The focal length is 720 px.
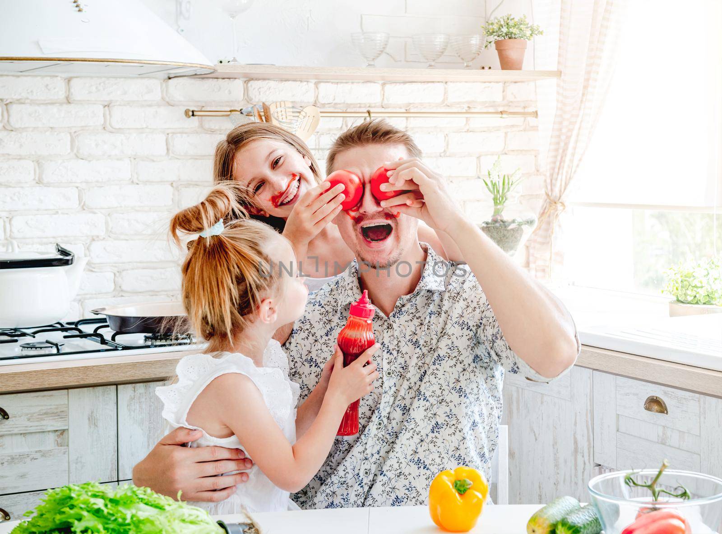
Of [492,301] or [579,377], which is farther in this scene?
[579,377]

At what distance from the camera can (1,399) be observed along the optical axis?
1.92 m

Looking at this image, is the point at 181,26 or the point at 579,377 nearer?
the point at 579,377

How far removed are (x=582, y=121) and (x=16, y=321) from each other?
225cm

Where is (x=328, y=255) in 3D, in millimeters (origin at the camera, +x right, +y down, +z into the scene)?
(-99, -36, 2213)

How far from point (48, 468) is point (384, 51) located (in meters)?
2.05

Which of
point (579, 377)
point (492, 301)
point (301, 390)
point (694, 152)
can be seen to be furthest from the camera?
point (694, 152)

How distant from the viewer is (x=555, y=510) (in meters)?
0.96

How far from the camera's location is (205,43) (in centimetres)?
282

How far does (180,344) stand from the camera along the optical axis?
2172 millimetres

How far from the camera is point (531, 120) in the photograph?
3281 millimetres

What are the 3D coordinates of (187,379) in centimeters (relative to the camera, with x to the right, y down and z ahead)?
(-35, 22, 144)

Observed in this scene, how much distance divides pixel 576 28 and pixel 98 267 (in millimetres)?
2142

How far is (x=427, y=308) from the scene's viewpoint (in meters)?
1.65

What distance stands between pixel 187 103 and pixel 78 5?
64 cm

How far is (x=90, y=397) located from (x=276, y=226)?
0.70 meters

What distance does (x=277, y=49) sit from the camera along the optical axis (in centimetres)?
293

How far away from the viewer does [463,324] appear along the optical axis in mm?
1593

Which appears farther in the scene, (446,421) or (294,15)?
(294,15)

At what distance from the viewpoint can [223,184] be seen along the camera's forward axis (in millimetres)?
1920

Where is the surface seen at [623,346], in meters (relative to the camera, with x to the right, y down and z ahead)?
(0.70, 0.21, 1.94)

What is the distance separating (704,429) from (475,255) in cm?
78

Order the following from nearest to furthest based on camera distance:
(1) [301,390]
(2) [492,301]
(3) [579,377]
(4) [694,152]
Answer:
(2) [492,301] → (1) [301,390] → (3) [579,377] → (4) [694,152]
